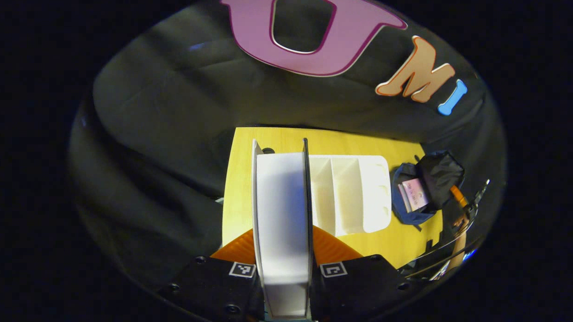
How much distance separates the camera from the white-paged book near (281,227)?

9.7 centimeters.

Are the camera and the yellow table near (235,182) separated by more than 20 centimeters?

Yes.

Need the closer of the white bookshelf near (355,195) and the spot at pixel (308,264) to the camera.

The spot at pixel (308,264).

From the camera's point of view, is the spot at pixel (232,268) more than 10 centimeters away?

No.

